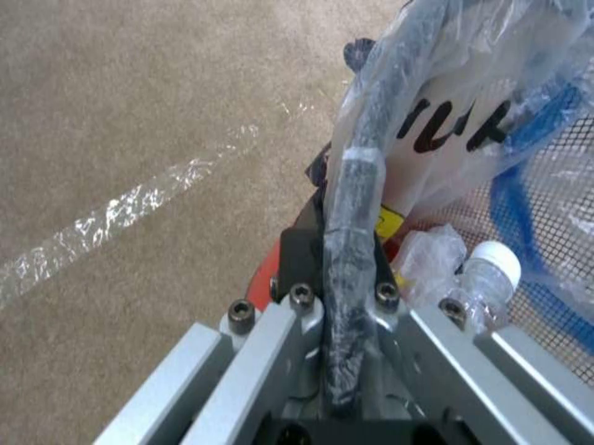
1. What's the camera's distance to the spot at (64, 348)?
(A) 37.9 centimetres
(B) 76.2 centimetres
A
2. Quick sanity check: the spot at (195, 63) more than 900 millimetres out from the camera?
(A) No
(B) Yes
A
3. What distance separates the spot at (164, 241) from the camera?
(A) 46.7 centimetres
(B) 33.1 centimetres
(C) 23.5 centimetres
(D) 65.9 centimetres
A
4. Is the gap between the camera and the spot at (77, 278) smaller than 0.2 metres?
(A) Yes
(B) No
B
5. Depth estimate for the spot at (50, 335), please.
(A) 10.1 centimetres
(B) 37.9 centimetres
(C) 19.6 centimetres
B
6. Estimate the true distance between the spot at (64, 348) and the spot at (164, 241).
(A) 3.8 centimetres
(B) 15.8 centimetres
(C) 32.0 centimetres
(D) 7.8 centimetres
B
